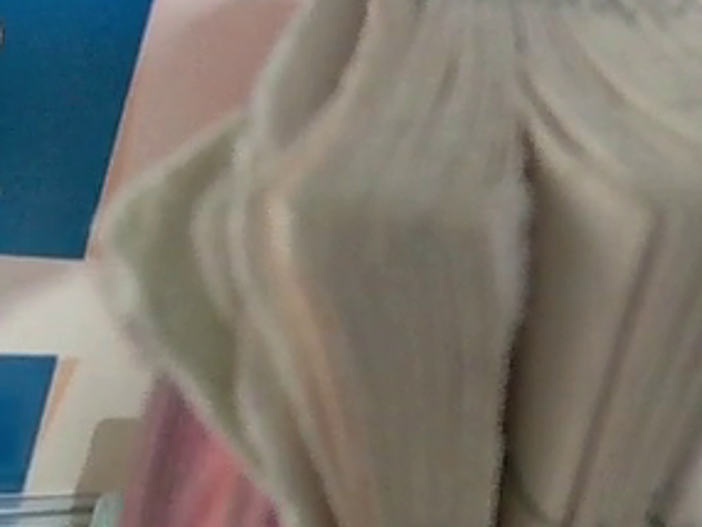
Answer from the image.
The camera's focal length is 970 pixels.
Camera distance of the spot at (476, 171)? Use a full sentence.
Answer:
From where the picture was taken, the spot at (476, 171) is about 50 millimeters away.
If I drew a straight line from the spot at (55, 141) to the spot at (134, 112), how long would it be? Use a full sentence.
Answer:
From the spot at (55, 141) to the spot at (134, 112) it is 52 millimeters.
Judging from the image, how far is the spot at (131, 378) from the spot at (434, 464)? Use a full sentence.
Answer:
The spot at (131, 378) and the spot at (434, 464) sit about 820 millimeters from each other.
